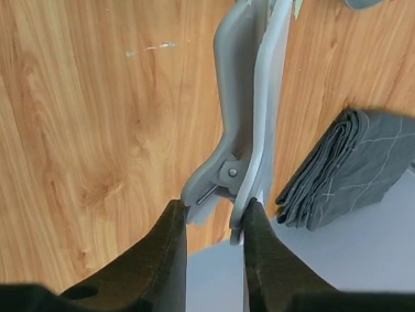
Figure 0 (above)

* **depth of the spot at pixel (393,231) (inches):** 26.4
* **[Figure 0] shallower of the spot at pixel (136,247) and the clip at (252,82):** spot at pixel (136,247)
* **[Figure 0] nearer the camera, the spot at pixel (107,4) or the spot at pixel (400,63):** spot at pixel (107,4)
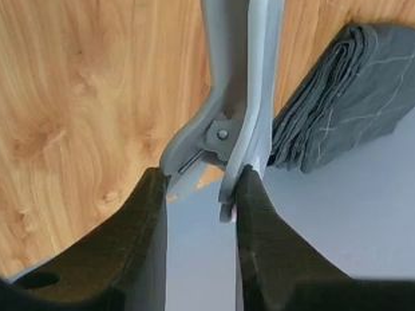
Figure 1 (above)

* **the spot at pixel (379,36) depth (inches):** 20.1
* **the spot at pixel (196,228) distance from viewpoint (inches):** 22.3
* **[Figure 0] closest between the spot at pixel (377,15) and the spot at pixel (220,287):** spot at pixel (377,15)
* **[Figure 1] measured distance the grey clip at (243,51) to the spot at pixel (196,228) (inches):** 17.8
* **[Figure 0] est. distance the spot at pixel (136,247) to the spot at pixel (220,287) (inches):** 18.4
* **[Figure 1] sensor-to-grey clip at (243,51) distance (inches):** 5.0
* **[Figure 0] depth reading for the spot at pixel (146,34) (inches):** 12.9
